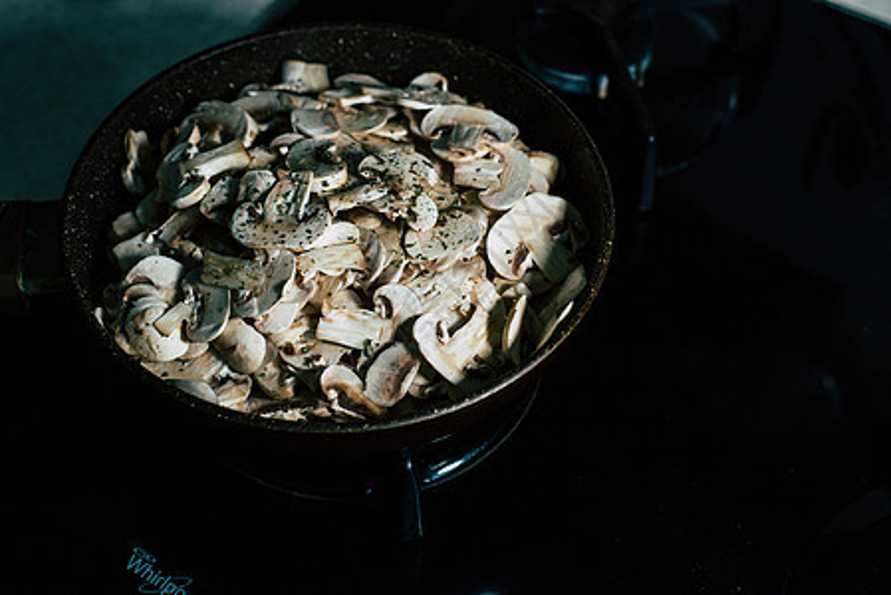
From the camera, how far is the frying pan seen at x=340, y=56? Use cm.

76.6 centimeters

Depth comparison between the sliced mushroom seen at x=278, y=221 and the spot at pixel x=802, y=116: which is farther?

The spot at pixel x=802, y=116

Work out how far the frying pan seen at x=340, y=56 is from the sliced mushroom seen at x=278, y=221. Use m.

0.157 meters

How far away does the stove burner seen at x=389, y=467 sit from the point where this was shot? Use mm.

655 millimeters

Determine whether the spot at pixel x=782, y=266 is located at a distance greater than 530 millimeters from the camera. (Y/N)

Y

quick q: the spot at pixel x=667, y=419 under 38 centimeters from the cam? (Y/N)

N

